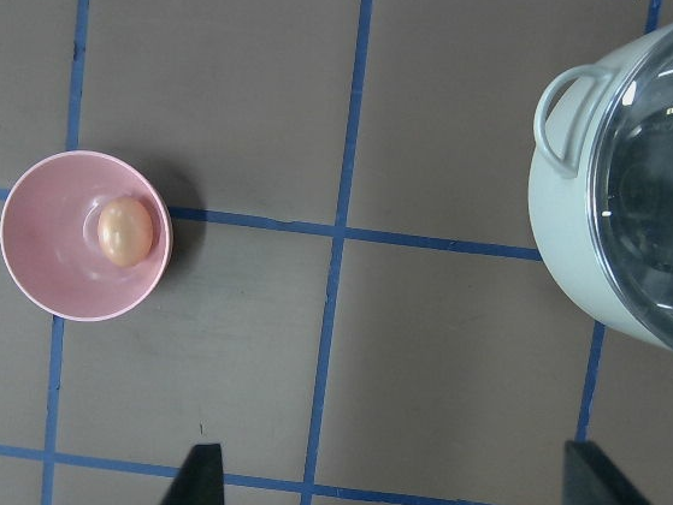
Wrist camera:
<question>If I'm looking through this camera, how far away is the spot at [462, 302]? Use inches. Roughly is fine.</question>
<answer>19</answer>
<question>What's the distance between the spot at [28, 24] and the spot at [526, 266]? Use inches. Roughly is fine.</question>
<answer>19</answer>
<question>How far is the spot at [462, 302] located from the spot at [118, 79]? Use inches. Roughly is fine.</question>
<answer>14</answer>
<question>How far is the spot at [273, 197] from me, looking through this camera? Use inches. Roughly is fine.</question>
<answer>19</answer>
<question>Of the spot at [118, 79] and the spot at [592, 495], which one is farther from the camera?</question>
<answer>spot at [118, 79]</answer>
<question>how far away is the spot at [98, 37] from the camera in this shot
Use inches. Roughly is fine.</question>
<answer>19</answer>
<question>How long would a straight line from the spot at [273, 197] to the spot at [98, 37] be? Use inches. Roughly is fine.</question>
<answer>8</answer>
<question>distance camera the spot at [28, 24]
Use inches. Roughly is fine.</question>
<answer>19</answer>
